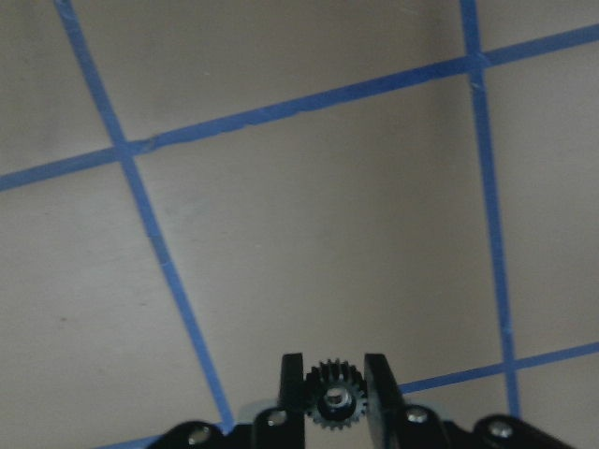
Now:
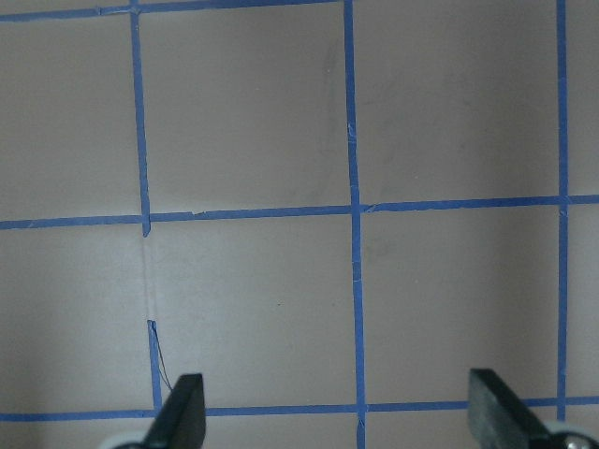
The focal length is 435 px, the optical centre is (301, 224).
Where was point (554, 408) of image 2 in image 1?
[501, 376]
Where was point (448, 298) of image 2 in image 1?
[314, 261]
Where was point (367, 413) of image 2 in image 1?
hidden
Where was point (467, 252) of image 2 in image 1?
[327, 184]
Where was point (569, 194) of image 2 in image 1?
[484, 49]
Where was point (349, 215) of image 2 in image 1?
[117, 164]
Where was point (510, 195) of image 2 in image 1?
[381, 71]
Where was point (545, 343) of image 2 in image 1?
[475, 295]
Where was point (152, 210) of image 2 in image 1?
out of view
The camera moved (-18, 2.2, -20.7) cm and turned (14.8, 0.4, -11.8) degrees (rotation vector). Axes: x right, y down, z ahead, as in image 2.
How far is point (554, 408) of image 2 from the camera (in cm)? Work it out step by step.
In image 1: (501, 376)
Lens distortion: small
With the camera's turn undone = (501, 376) rotated by (-14.8, -0.4, 11.8) degrees = (474, 563)
Disparity in y = 563 − 408 = 155 px
Pixels from centre = 563 − 224 = 339 px
Depth = (focal length × move down − pixels from centre × move ahead) ÷ disparity = (435 × 2.2 − 339 × (-20.7)) ÷ 155 = (957 − (-7017.3)) ÷ 155 = 7974.3 ÷ 155 = 51.4 cm
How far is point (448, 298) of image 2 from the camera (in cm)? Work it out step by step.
In image 1: (314, 261)
Lens distortion: small
With the camera's turn undone = (314, 261) rotated by (-14.8, -0.4, 11.8) degrees = (291, 380)
Disparity in x = 291 − 448 = -157 px
Pixels from centre = 291 − 301 = -10 px
Depth = (focal length × move right − pixels from centre × move ahead) ÷ disparity = (435 × (-18) − (-10) × (-20.7)) ÷ (-157) = (-7830 − 207) ÷ (-157) = -8037 ÷ (-157) = 51.2 cm
